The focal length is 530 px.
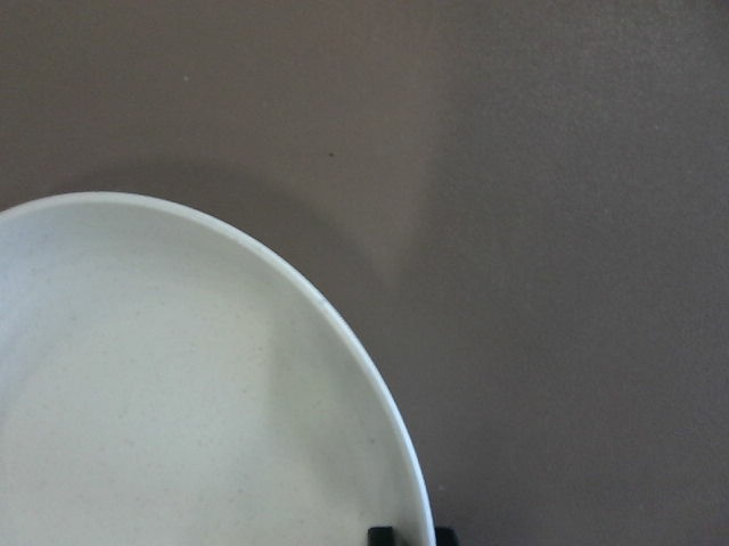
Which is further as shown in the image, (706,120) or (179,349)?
(179,349)

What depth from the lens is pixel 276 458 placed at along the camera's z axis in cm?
16.6

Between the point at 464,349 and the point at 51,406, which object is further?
the point at 51,406

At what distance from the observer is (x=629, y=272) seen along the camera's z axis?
14.5 centimetres

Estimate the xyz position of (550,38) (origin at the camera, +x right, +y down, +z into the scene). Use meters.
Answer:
(0.052, -0.066, 0.148)

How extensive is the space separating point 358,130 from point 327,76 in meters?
0.02

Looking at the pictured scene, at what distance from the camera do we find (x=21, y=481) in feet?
0.61

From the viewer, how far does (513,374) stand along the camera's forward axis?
152 millimetres

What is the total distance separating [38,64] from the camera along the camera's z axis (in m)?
0.19

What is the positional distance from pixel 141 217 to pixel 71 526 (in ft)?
0.37

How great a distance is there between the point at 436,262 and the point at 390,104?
5.0 cm

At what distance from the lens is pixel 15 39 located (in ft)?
0.62

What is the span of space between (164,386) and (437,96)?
0.13 m

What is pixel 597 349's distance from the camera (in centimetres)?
14.7

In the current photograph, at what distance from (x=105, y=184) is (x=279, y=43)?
0.08 m

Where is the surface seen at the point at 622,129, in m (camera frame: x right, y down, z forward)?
(0.070, -0.039, 0.145)

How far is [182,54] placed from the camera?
174 millimetres

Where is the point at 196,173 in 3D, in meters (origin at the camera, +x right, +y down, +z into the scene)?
(-0.056, -0.032, 0.174)

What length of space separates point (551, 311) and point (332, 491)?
0.09 meters

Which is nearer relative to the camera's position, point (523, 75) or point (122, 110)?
point (523, 75)

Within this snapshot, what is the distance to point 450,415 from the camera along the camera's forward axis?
156 millimetres
